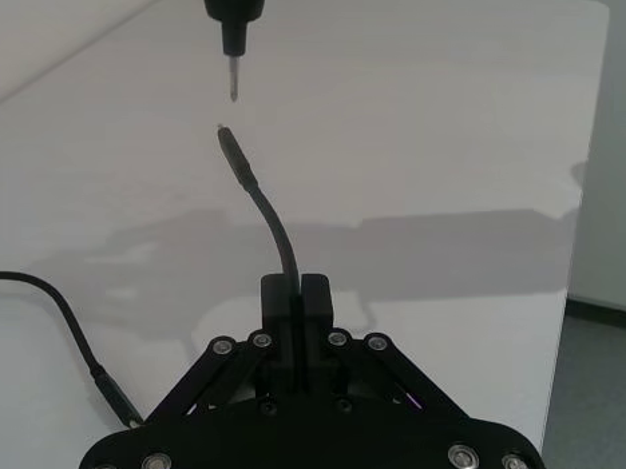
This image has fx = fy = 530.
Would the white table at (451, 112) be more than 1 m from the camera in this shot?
no
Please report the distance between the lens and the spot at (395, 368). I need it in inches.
5.7 in or so.
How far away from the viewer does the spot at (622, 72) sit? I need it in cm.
78.5 cm, roughly.
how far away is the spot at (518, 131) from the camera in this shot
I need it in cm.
It's about 39.4 cm away.
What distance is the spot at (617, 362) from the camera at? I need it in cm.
About 101.0 cm from the camera.
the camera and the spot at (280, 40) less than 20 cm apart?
no
